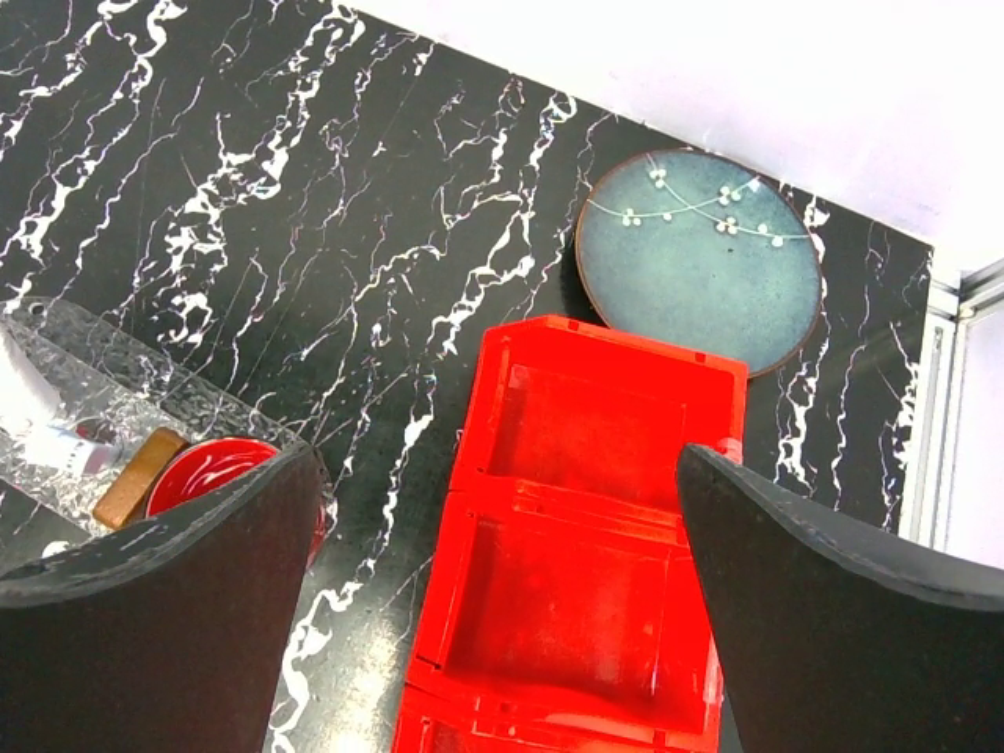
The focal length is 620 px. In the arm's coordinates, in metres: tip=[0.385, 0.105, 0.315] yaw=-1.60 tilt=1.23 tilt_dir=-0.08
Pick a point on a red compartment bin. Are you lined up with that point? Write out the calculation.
Red compartment bin: pixel (596, 518)
Spot straight below the gripper: (450, 557)
Gap right in the image ≈ 0.085 m
Gap up in the image ≈ 0.020 m
Image right, in the arm's axes = (cos(yaw), sin(yaw)) = (cos(-1.60), sin(-1.60)) = (-0.029, -1.000)
Image up, in the arm's axes = (-sin(yaw), cos(yaw)) = (1.000, -0.029)
Move = gap right × image right + gap up × image up = 0.085 × (-0.029, -1.000) + 0.020 × (1.000, -0.029) = (0.018, -0.086) m
Goal = tip + move = (0.385, 0.105) + (0.018, -0.086) = (0.403, 0.019) m
Distance to move = √(0.018² + (-0.086)²) = 0.088 m
Lined up (within 0.02 m)? 0.088 ≥ 0.02, so no
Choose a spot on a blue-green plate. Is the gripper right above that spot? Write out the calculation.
Blue-green plate: pixel (698, 259)
Spot straight below the gripper: (450, 557)
Gap right in the image ≈ 0.206 m
Gap up in the image ≈ 0.248 m
Image right, in the arm's axes = (cos(yaw), sin(yaw)) = (cos(-1.60), sin(-1.60)) = (-0.029, -1.000)
Image up, in the arm's axes = (-sin(yaw), cos(yaw)) = (1.000, -0.029)
Move = gap right × image right + gap up × image up = 0.206 × (-0.029, -1.000) + 0.248 × (1.000, -0.029) = (0.242, -0.213) m
Goal = tip + move = (0.385, 0.105) + (0.242, -0.213) = (0.627, -0.108) m
Distance to move = √(0.242² + (-0.213)²) = 0.322 m
Lined up (within 0.02 m)? 0.322 ≥ 0.02, so no
